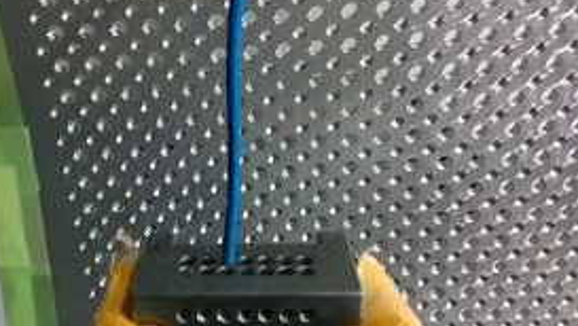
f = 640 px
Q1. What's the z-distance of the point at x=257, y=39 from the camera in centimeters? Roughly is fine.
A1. 39 centimetres

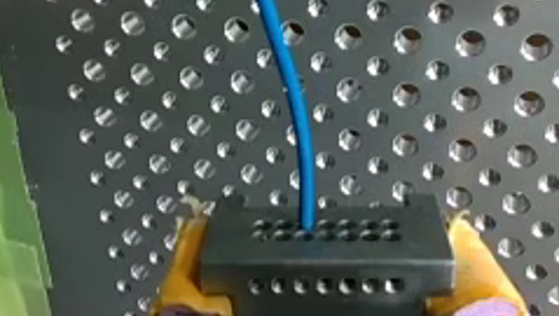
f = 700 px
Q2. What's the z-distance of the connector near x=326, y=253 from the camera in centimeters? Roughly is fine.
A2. 11 centimetres

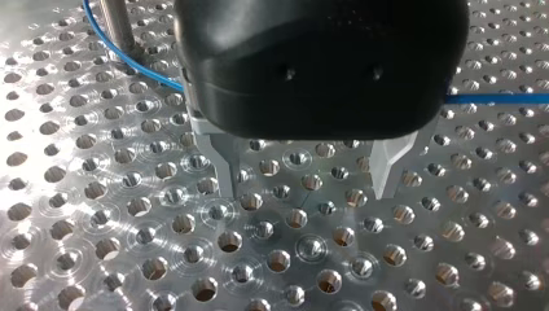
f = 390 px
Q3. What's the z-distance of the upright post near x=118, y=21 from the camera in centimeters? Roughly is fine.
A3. 20 centimetres

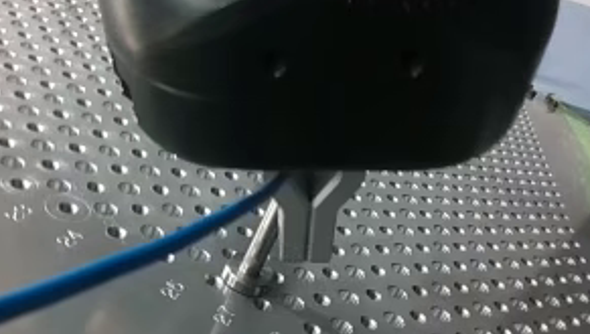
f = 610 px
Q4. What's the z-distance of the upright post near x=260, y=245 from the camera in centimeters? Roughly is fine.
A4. 22 centimetres

